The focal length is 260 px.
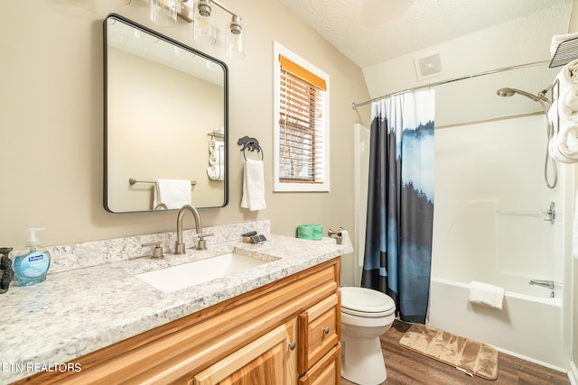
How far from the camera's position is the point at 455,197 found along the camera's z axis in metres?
2.76

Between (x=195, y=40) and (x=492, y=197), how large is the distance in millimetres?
2922

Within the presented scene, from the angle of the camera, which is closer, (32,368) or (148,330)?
(32,368)

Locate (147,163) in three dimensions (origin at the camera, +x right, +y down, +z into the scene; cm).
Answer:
(-60, -12, 109)

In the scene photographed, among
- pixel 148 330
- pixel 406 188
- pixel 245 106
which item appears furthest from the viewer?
pixel 406 188

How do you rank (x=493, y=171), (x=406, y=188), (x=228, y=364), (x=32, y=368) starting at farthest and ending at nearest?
(x=493, y=171) → (x=406, y=188) → (x=228, y=364) → (x=32, y=368)

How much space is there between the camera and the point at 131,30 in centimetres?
104

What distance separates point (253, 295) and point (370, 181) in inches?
70.9

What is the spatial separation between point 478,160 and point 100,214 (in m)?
3.15

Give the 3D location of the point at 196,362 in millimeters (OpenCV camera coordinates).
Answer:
(-234, 431, 650)

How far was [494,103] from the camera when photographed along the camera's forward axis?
2.36 meters

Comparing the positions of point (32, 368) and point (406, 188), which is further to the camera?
point (406, 188)

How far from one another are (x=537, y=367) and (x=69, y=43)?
3091 mm

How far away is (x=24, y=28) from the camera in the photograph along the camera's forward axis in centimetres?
81

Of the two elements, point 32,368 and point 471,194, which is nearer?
point 32,368

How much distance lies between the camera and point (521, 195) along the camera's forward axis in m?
2.42

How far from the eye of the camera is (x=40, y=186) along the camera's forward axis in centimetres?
83

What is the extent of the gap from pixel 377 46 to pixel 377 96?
596 mm

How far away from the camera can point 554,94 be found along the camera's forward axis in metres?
1.28

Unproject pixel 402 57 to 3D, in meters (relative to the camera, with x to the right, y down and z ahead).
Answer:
(1.02, -1.22, 2.32)

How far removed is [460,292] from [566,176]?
3.63ft

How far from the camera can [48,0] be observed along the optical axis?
85 centimetres

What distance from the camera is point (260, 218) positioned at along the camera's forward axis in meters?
1.58
